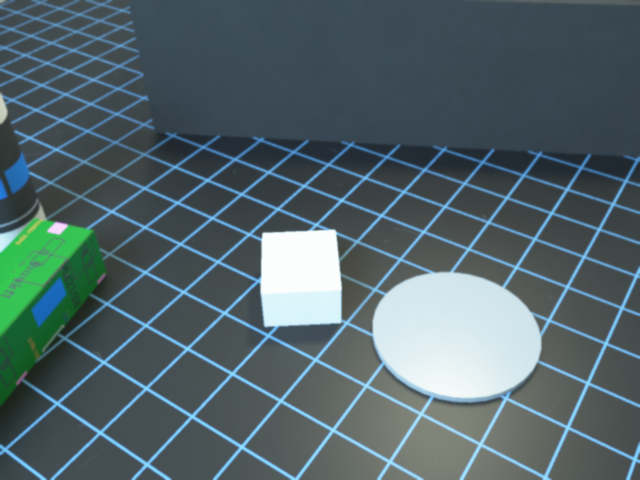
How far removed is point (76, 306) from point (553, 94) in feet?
1.207

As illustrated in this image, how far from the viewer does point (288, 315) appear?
401 mm

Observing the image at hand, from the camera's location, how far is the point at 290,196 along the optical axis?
504mm

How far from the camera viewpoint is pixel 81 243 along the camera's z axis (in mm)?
410

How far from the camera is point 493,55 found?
0.495 meters

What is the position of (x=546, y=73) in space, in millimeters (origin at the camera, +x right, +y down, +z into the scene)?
(166, -122, 499)

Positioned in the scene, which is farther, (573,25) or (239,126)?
(239,126)

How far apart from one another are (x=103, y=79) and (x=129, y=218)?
0.734 feet

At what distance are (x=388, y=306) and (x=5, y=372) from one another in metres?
0.217

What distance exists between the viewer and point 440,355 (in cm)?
38.2

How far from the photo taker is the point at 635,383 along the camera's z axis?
370 mm

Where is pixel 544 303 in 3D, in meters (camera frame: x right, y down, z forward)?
(0.137, 0.039, 0.417)

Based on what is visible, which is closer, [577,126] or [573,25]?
[573,25]

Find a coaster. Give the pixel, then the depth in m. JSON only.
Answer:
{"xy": [456, 337], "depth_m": 0.392}

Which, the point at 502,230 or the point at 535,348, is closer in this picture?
the point at 535,348

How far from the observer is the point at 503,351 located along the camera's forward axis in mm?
384

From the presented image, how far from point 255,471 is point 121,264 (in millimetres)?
181

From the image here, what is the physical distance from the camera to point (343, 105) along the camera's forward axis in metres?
0.536
